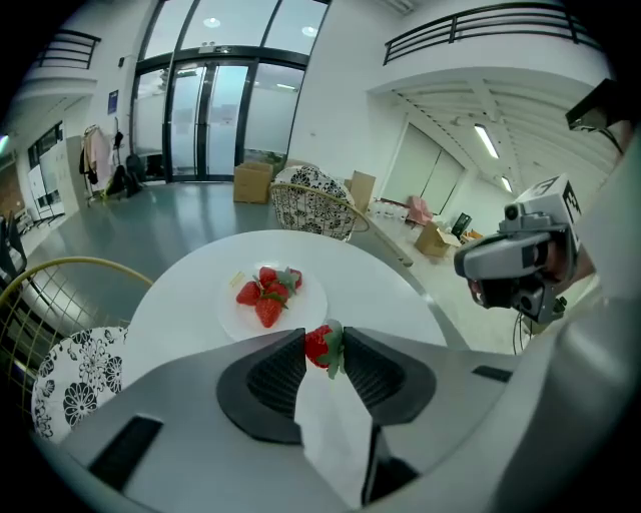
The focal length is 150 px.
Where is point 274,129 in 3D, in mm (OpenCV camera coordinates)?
(-934, -2410, 2339)

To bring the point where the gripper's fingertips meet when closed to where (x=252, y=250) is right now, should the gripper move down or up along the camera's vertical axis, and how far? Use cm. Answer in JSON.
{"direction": "up", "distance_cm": 6.2}

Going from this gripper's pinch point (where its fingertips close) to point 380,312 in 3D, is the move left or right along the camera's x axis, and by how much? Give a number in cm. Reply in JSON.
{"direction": "right", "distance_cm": 8.6}

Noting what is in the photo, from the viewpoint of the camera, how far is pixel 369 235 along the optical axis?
94.04 inches

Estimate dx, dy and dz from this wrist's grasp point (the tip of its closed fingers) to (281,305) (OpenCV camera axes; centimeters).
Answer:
(-6.2, 1.1, 7.8)

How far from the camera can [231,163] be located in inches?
97.93

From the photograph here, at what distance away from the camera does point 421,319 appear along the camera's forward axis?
0.782 feet

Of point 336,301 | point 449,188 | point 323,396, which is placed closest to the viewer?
point 323,396

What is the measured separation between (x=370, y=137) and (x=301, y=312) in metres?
3.699

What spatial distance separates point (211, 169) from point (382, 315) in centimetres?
369.5

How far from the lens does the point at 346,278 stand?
11.32 inches

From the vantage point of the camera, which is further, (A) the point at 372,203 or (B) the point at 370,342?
(A) the point at 372,203

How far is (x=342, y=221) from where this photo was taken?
0.605 metres

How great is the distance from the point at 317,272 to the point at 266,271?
0.101 meters

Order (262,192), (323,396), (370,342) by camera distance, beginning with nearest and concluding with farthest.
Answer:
(370,342) < (323,396) < (262,192)

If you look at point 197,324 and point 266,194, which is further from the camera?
point 266,194

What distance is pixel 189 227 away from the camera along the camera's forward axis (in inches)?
56.38

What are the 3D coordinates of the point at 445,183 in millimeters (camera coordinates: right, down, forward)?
(3905, -2308, 3844)

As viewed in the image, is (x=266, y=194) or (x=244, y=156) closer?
(x=266, y=194)

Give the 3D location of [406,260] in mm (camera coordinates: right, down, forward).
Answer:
(1230, 69, 2106)

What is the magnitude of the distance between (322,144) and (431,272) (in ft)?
10.112

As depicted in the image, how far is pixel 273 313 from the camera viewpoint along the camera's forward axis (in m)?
0.172

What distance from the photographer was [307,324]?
0.187 meters

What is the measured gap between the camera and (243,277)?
0.220 m

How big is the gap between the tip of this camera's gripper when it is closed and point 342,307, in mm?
126

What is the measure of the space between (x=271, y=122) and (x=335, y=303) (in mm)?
3424

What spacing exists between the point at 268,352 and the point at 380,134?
3914 millimetres
